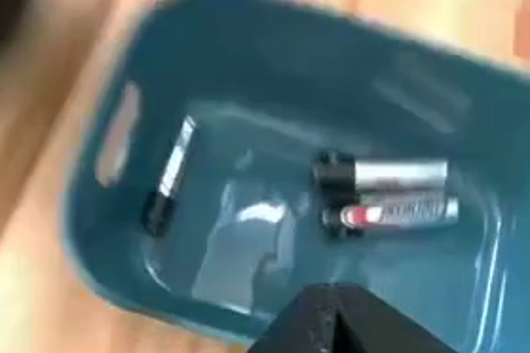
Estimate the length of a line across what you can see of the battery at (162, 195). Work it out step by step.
Real size ≈ 4.3 cm
Opposite edges: (152, 236), (180, 125)
Size in the image = √((180 - 152)² + (236 - 125)²) = 114 px
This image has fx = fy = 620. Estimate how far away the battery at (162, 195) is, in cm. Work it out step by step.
Distance from the camera = focal length · real size / size in the image = 620 · 4.3 / 114 = 23.4 cm
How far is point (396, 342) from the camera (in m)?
0.080
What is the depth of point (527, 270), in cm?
22.6
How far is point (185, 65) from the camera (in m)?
0.215
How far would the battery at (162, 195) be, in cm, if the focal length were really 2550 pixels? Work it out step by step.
Distance from the camera = focal length · real size / size in the image = 2550 · 4.3 / 114 = 96.2 cm
